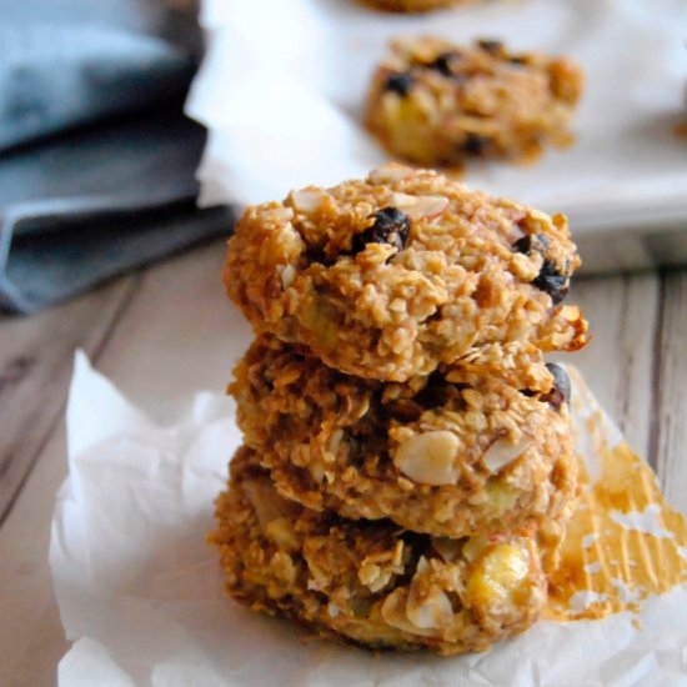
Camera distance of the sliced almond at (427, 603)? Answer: 33.1 cm
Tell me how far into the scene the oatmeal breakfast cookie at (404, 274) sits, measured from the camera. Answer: 31.6 cm
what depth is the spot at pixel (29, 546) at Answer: 40.7 cm
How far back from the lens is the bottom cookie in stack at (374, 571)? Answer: 33.3 cm
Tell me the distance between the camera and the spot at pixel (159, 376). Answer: 48.1 cm
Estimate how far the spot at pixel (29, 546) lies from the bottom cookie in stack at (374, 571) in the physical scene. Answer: 11.4 cm
